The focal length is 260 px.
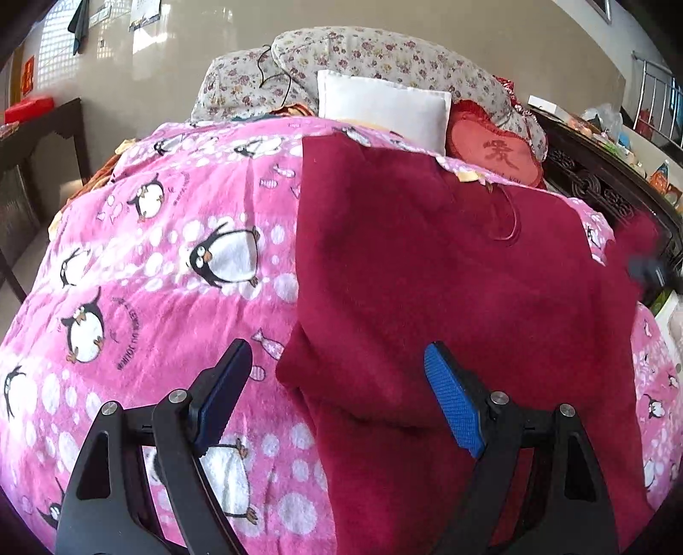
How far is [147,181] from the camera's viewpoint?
192mm

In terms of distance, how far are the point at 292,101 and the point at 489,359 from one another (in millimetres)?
796

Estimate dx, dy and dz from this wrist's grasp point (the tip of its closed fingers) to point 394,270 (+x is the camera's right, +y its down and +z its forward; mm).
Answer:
(36, -40, 31)

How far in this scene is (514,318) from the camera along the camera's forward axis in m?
0.161

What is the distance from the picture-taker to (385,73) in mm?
632

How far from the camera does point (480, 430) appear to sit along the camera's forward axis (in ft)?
0.196

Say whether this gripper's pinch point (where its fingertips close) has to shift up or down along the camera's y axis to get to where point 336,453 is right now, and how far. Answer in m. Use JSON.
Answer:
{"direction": "down", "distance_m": 0.050}

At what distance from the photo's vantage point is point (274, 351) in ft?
0.477

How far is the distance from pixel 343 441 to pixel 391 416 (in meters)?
0.027

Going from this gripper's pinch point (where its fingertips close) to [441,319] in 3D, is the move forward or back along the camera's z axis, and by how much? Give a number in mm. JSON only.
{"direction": "forward", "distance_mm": 21}

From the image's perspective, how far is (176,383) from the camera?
113 millimetres

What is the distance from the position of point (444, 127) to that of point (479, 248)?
2.215 ft

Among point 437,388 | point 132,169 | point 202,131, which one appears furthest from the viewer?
point 202,131

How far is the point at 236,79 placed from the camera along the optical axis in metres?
0.598

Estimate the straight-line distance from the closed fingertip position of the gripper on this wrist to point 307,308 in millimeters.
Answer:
27

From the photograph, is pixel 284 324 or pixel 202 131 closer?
pixel 284 324

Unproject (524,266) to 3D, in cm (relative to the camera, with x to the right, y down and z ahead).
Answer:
(17.3, -1.2, 19.8)

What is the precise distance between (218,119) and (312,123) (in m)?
0.611

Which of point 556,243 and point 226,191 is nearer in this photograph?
point 226,191

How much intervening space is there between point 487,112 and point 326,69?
590 millimetres

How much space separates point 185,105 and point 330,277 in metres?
1.277

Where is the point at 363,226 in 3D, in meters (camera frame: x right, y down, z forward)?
(0.017, -0.034, 0.168)

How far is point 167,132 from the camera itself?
0.353 meters

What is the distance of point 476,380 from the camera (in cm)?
8.0

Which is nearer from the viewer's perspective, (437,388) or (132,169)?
(437,388)

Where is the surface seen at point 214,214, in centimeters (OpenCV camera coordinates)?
(-9.1, -4.7, 17.4)

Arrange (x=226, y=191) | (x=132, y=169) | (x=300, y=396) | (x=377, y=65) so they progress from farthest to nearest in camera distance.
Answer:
1. (x=377, y=65)
2. (x=132, y=169)
3. (x=226, y=191)
4. (x=300, y=396)
